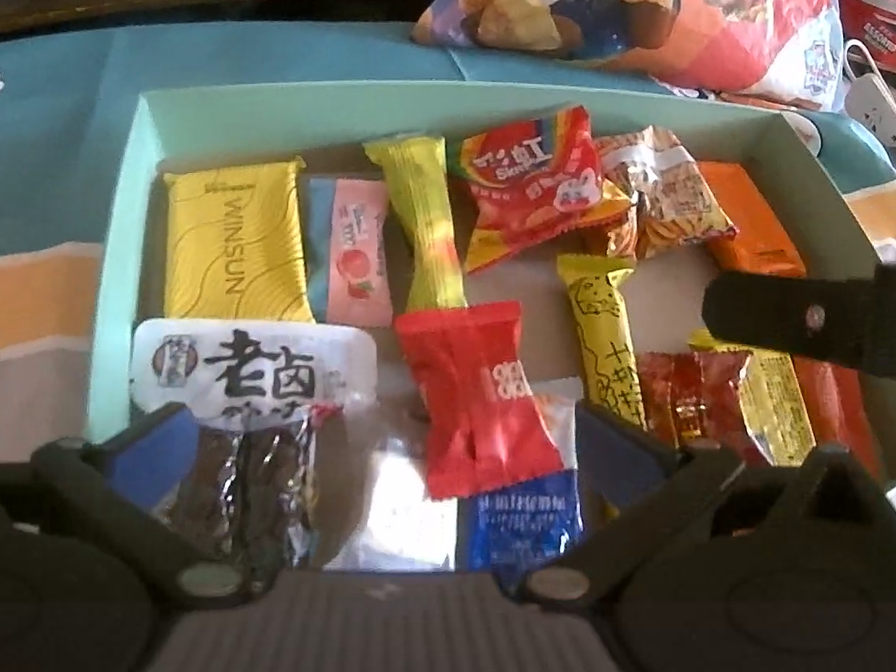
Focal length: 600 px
what is distance of the pale green box at 121,247 to the camera
In mm, please. Answer in a sentence.
From the lens, the pale green box at 121,247 is about 214 millimeters away.
Distance from the red candy packet at 477,400 to the dark braised snack at 249,440 (mm)? Answer in a sentence.
The dark braised snack at 249,440 and the red candy packet at 477,400 sit about 80 millimeters from each other.
Jaw opening for the yellow wafer packet at 233,239 (mm)? Answer in a sentence.
The physical width of the yellow wafer packet at 233,239 comes out to 59 millimeters.
Tell me the distance from the viewpoint to the red candy packet at 477,400. In mm, please. Answer in a sentence.
Looking through the camera, the red candy packet at 477,400 is about 201 millimeters away.
